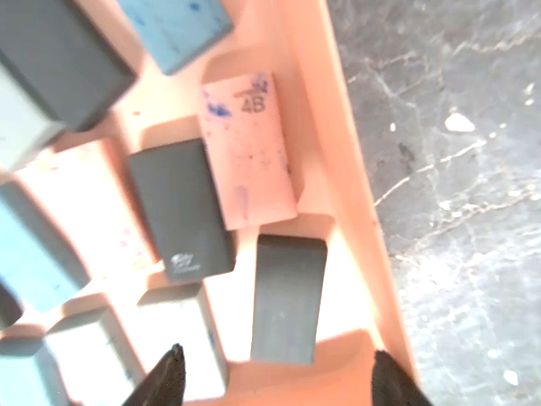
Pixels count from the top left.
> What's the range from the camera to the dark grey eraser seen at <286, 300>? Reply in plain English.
The depth of the dark grey eraser seen at <286, 300> is 11.7 cm.
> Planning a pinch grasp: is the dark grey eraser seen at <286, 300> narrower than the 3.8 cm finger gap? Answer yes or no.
yes
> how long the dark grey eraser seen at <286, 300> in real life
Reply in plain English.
The length of the dark grey eraser seen at <286, 300> is about 5.0 cm.
